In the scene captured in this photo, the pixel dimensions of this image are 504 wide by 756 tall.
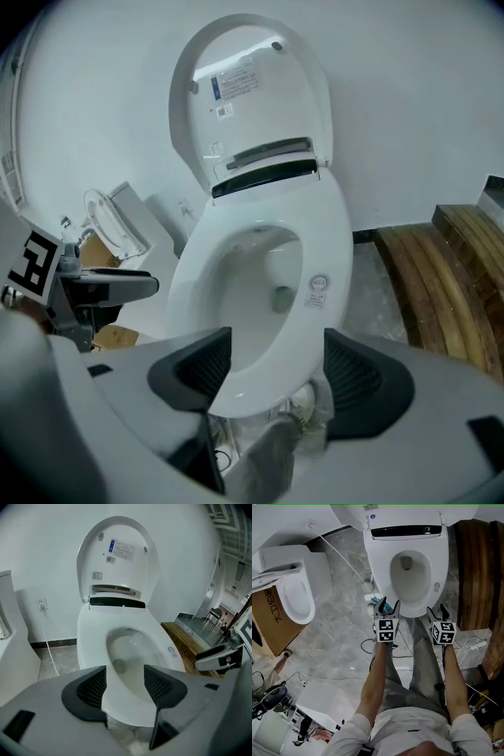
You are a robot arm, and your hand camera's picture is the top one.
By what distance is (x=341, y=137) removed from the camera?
1.258 ft

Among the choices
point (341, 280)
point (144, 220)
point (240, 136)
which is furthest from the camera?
point (144, 220)

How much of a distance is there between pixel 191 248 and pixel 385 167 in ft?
2.371

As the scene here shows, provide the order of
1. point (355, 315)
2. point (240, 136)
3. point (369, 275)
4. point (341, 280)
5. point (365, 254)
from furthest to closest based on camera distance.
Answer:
point (365, 254)
point (369, 275)
point (355, 315)
point (240, 136)
point (341, 280)

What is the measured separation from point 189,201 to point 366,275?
924 mm

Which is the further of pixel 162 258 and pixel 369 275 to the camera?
pixel 162 258

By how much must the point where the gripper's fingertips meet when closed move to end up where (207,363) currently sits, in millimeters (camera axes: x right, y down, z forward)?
(-32, 1, -41)

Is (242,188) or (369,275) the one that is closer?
(242,188)

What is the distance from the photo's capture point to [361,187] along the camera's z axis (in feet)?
1.579

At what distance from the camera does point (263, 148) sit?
1.315 ft

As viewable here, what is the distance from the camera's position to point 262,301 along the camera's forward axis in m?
0.466

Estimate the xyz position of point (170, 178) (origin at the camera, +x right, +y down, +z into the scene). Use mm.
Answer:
(-400, -352, 650)

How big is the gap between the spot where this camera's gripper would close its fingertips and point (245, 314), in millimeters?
339

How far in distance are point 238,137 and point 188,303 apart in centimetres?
44.5

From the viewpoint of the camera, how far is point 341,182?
49.8 centimetres

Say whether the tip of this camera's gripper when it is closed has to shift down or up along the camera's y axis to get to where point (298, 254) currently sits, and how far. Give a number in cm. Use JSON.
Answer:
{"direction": "up", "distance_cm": 4.8}

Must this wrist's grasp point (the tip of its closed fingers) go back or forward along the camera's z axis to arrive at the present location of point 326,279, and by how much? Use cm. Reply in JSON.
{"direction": "forward", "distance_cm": 6.9}

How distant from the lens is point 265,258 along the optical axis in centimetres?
48.5

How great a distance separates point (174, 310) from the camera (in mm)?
266

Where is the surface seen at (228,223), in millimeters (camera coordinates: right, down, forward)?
(-59, -74, 376)

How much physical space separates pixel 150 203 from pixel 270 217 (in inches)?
32.08

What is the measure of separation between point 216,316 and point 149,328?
0.583m

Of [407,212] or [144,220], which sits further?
[144,220]

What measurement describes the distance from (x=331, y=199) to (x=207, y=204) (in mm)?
352

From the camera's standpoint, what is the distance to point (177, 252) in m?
1.070

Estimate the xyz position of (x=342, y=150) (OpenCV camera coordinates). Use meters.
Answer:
(0.316, -0.370, 0.415)

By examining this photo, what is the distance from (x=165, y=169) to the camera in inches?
24.44
